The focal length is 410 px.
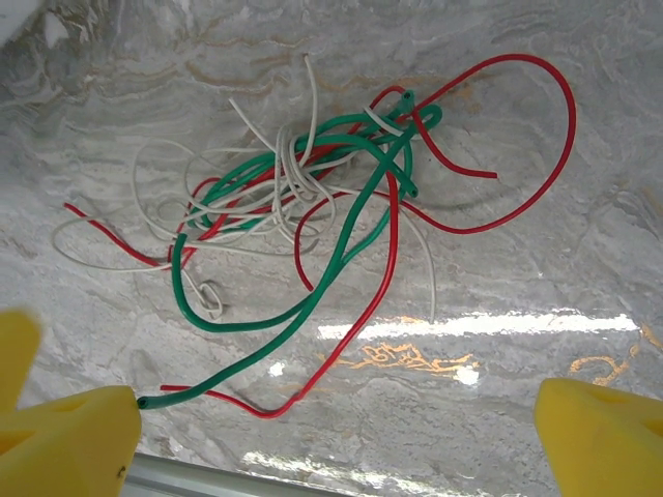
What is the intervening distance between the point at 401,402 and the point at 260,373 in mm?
82

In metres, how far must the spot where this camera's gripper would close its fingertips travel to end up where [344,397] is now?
0.119

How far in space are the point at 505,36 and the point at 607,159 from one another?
5.3 centimetres

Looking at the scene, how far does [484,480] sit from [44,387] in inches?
14.59

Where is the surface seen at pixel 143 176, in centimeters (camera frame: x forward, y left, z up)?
(23.2, 10.9, 4.2)

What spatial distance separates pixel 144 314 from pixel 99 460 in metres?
0.198

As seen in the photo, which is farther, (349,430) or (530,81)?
(349,430)

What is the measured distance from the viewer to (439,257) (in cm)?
16.5

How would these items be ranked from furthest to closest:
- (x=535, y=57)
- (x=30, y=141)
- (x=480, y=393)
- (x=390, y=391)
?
1. (x=30, y=141)
2. (x=390, y=391)
3. (x=480, y=393)
4. (x=535, y=57)

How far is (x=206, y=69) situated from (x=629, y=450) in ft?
0.676

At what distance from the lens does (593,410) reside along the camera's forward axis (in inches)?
2.97

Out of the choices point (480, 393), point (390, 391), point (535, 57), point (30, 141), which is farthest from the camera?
point (30, 141)

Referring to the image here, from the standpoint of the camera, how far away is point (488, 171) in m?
0.148

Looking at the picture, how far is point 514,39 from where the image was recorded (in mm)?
134

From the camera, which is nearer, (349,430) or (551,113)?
(551,113)

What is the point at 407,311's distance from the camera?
0.581 ft

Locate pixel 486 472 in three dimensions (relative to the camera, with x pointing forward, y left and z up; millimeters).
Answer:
(179, -69, -100)

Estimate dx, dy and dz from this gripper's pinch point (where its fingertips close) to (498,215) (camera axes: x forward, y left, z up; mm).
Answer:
(57, -61, 48)

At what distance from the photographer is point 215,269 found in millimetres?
224

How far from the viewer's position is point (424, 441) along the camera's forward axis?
0.190 metres

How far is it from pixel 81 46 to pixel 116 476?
0.781 feet

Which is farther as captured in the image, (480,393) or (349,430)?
(349,430)

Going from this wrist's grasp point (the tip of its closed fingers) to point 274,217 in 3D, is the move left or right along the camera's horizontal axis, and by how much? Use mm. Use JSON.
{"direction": "left", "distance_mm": 30}

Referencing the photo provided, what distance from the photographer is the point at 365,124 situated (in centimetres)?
16.4

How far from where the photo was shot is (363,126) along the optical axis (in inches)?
6.47

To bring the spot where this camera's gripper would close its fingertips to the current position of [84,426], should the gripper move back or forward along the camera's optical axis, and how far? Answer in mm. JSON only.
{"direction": "back", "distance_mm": 18}

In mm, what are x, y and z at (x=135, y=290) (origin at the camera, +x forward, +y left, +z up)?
(261, 128, -27)
